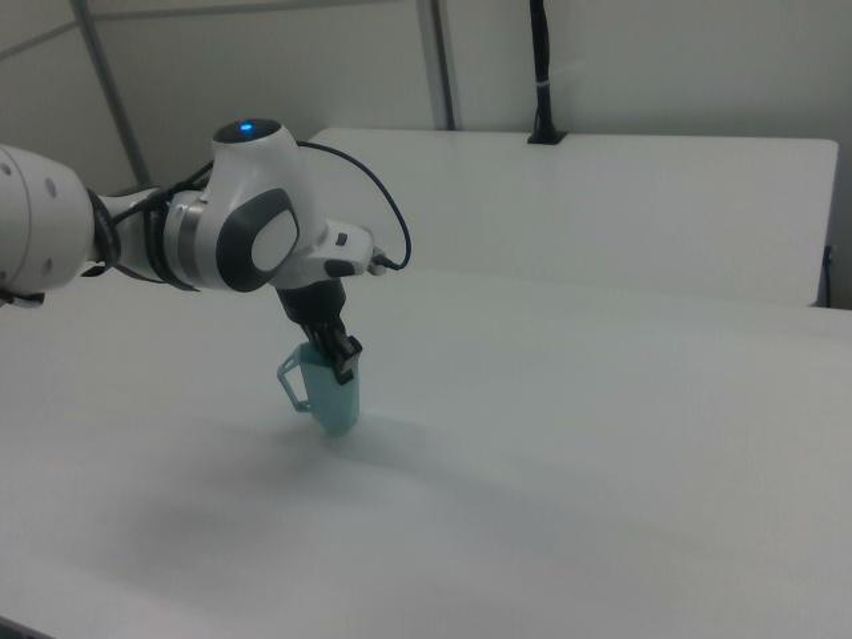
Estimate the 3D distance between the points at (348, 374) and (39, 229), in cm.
51.7
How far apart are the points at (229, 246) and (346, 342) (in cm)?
23.1
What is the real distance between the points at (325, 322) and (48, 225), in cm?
40.9
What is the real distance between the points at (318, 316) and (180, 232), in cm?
20.9
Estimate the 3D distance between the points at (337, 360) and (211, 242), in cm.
26.6
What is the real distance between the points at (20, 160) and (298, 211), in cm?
31.6
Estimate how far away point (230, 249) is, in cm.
75.0
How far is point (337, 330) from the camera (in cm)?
94.3
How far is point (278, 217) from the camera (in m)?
0.78
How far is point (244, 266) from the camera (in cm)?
76.1
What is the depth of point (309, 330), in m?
0.98
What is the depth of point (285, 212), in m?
0.79
